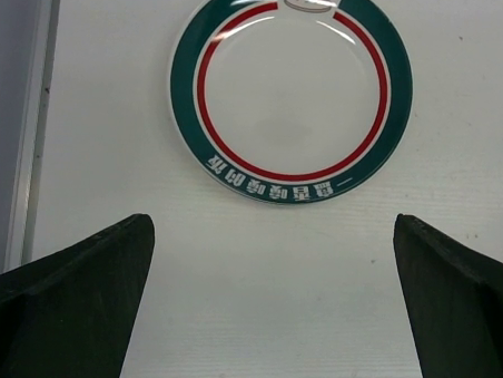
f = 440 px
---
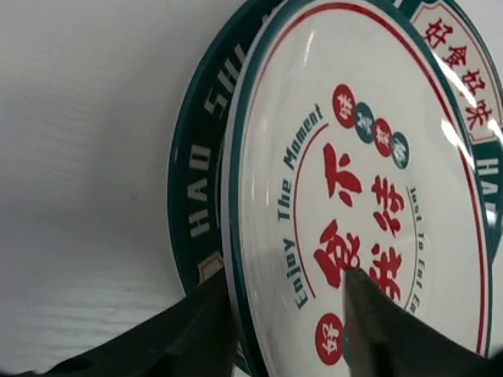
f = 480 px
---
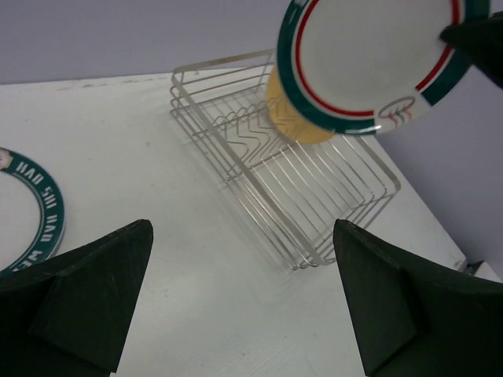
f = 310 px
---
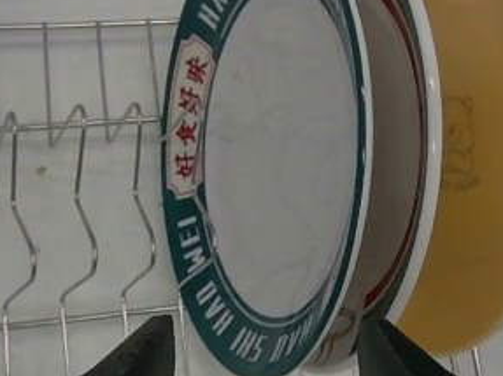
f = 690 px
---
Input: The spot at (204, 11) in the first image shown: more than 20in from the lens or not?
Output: no
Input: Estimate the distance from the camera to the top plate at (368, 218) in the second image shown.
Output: 7.0in
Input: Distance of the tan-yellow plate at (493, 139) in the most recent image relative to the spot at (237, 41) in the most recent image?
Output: 5.1in
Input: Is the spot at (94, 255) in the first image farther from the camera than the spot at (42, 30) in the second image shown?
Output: no
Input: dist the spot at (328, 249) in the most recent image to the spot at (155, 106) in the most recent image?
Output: 7.5in
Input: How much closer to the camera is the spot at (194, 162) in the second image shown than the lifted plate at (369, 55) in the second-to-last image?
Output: 6.3in
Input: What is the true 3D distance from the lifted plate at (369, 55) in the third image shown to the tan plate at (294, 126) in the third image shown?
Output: 13.3in
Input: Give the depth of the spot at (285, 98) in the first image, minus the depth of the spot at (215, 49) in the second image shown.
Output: 8.0in
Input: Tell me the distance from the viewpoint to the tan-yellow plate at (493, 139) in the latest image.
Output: 11.2in
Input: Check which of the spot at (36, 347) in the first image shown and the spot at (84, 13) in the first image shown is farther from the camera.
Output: the spot at (84, 13) in the first image shown
